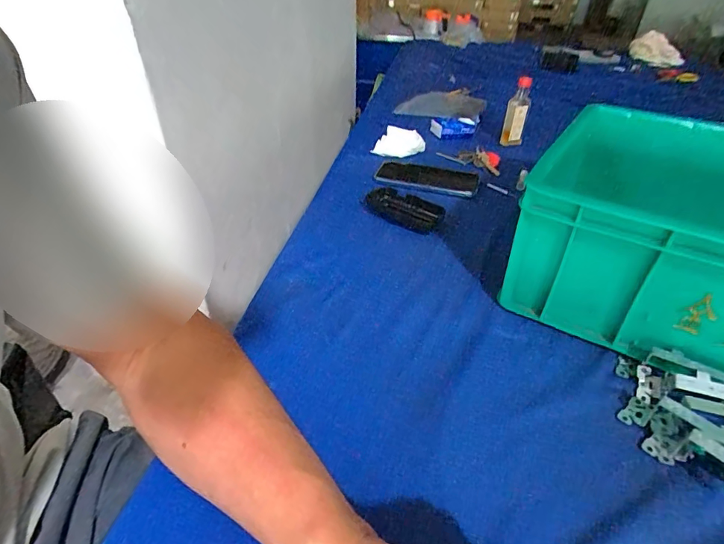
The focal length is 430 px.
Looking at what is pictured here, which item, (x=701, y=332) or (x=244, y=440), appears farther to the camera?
(x=701, y=332)

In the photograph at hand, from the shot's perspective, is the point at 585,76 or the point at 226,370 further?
the point at 585,76

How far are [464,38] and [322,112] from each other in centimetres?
51.2

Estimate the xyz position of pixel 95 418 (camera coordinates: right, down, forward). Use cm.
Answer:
(-27.9, 15.3, 44.8)

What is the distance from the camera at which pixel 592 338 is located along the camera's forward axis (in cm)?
41.9

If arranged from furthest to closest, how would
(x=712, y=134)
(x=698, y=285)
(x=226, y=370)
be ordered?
1. (x=712, y=134)
2. (x=698, y=285)
3. (x=226, y=370)

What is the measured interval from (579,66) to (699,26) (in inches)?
46.93

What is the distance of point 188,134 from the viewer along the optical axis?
1157mm

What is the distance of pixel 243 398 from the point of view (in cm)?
29.0

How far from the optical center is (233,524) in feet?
0.897

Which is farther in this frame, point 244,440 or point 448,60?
point 448,60

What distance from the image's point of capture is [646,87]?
138.9 cm

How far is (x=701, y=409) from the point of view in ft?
1.095

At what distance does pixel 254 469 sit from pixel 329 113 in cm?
128.5

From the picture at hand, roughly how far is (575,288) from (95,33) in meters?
0.713

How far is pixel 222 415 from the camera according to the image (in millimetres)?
282

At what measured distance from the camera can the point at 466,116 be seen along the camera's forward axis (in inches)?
33.07

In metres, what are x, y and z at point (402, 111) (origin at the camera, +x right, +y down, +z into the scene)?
(0.090, -0.354, 0.949)

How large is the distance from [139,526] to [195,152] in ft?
3.475

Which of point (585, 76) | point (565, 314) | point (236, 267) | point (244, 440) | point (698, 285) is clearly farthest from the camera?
point (585, 76)

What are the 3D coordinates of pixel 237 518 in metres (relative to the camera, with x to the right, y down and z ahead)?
(-0.078, 0.156, 0.271)

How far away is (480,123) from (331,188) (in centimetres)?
34.6

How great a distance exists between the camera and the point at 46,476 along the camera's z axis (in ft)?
1.212
